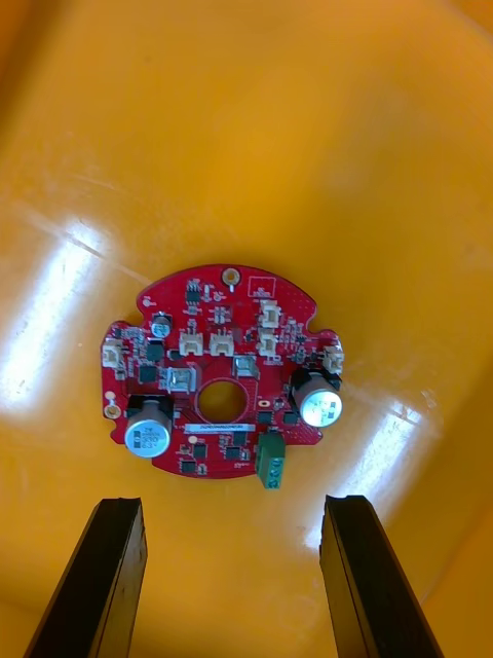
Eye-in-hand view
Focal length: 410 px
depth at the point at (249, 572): 18.0cm
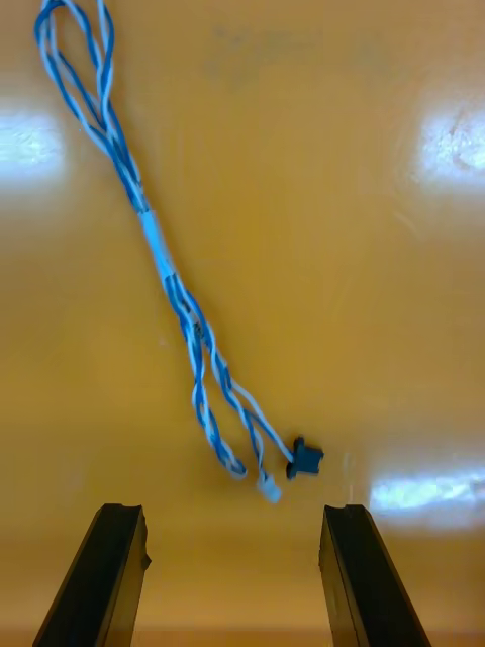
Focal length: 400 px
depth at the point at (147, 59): 10.3cm
